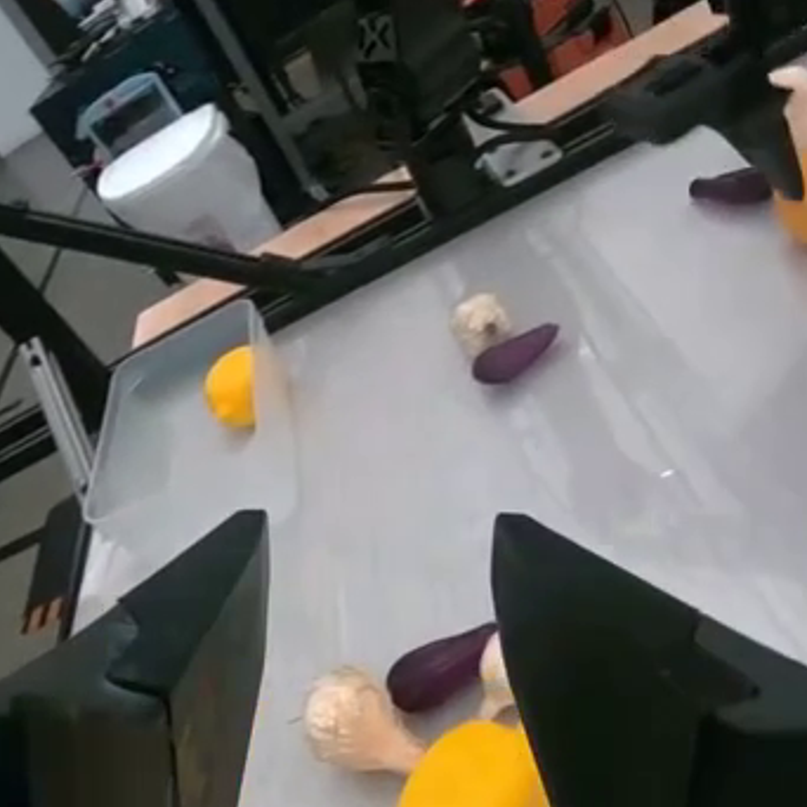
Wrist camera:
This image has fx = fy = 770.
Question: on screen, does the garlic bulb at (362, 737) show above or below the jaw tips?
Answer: below

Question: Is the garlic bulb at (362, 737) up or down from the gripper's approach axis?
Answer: down

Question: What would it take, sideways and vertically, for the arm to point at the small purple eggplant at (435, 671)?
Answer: right: 4.3 cm; down: 17.0 cm

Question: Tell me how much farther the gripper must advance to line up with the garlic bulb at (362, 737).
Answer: about 15.3 cm

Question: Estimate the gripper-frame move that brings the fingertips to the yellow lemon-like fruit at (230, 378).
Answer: left: 6.9 cm; down: 11.3 cm; forward: 41.3 cm

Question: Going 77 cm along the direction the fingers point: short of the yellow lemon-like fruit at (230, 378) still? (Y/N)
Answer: N

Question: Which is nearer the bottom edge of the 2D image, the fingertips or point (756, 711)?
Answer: point (756, 711)

